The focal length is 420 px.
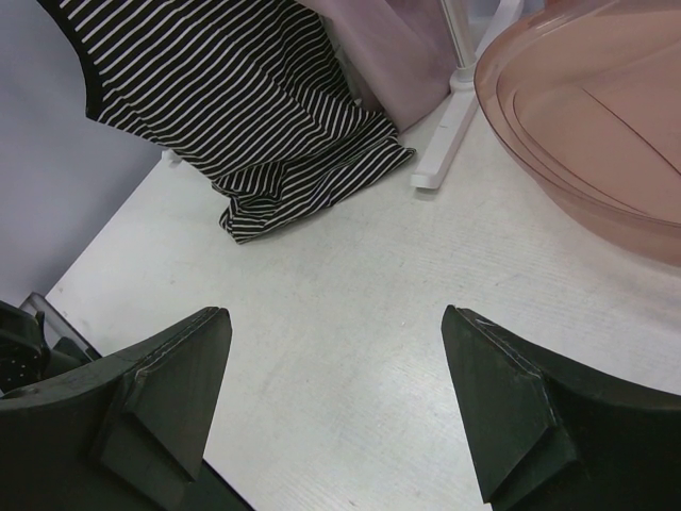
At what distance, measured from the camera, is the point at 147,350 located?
9.7 cm

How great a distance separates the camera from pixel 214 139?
45.4cm

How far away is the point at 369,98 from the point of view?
0.550 metres

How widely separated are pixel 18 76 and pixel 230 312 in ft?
1.782

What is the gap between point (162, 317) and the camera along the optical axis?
1.909 ft

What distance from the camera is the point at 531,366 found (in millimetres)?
87

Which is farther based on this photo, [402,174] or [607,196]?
[402,174]

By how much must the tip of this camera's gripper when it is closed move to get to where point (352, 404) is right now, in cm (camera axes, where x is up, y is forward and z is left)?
(-12.3, 24.6, -1.7)

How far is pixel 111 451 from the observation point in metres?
0.073

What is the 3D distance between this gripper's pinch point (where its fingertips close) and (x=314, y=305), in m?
0.332

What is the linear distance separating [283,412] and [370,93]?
0.401 m

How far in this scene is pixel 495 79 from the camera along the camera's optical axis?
0.416 m

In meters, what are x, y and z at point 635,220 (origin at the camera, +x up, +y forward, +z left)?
(0.022, 0.269, -0.193)

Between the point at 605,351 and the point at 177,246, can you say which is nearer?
the point at 605,351

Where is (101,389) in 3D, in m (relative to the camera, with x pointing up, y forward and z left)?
(-0.024, 0.073, 0.041)

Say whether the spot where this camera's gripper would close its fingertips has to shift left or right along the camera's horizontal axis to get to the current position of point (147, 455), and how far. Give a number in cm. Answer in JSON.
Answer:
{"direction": "left", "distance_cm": 3.7}

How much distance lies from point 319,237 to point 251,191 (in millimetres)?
106

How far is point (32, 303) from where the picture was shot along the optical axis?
0.752 meters

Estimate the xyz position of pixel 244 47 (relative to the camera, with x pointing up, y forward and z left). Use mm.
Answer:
(216, 434, 98)

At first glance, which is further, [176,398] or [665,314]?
[665,314]

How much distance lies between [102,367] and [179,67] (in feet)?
1.272

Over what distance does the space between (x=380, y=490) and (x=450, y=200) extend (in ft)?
0.993

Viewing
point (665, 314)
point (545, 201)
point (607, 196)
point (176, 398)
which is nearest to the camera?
point (176, 398)

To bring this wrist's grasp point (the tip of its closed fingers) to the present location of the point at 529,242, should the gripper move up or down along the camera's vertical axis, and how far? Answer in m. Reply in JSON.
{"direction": "up", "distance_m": 0.030}

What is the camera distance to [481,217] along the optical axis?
0.446 meters

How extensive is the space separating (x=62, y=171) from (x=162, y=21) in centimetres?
50.7

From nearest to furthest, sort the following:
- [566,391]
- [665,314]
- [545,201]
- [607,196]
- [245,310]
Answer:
[566,391]
[665,314]
[607,196]
[545,201]
[245,310]
